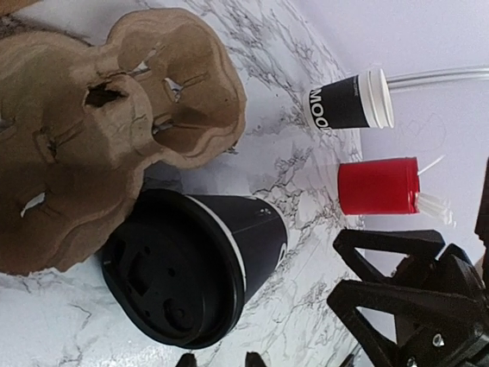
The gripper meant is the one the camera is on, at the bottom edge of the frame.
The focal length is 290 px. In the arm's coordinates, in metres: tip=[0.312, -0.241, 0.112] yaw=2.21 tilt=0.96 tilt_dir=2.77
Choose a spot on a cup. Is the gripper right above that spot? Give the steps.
Cup: pixel (357, 101)
Going straight down, the gripper lands at: (88, 304)
Error right in the image ≈ 0.309 m
Error up in the image ≈ 0.206 m
Image right, in the arm's axes = (cos(yaw), sin(yaw)) = (cos(2.21), sin(2.21)) = (-0.597, 0.803)
Image up, in the arm's axes = (-sin(yaw), cos(yaw)) = (-0.803, -0.597)
Move = error right × image right + error up × image up = 0.309 × (-0.597, 0.803) + 0.206 × (-0.803, -0.597) = (-0.350, 0.125) m
Target = tip + move = (0.312, -0.241) + (-0.350, 0.125) = (-0.038, -0.116) m
Length of the move = √((-0.350)² + 0.125²) = 0.372 m
Lined up (within 0.02 m)? 0.372 ≥ 0.02, so no
